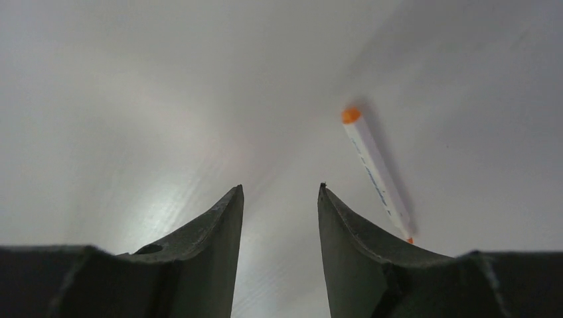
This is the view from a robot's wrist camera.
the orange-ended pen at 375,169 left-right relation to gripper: right
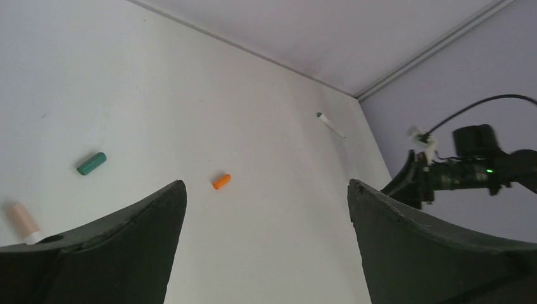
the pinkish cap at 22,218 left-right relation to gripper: left
